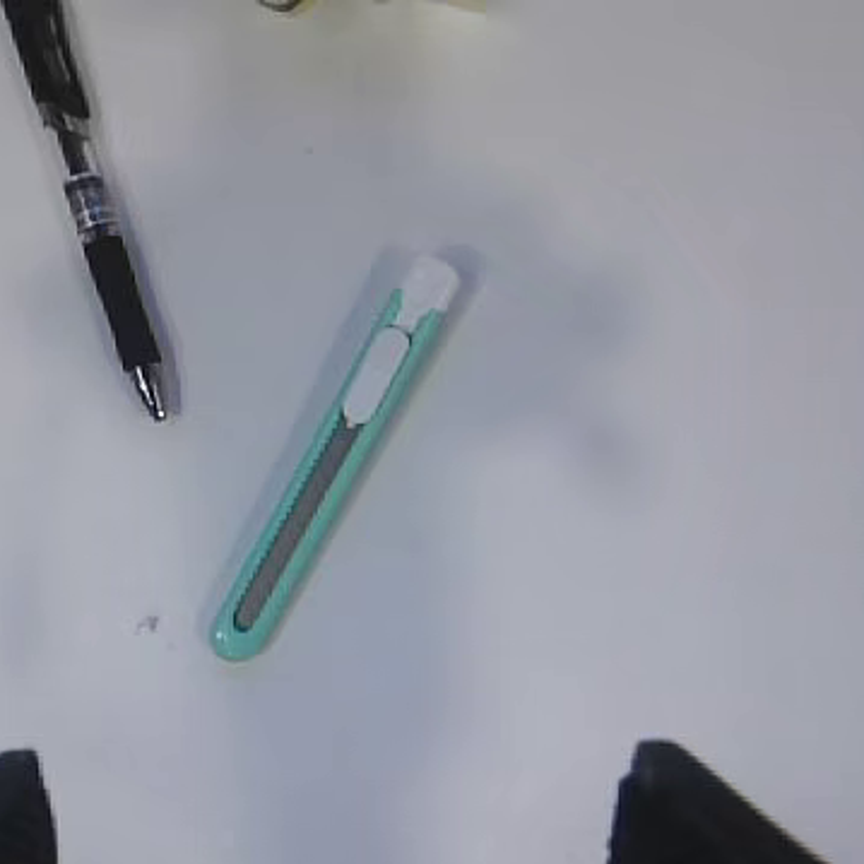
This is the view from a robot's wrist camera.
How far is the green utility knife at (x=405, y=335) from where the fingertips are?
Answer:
About 22.1 cm
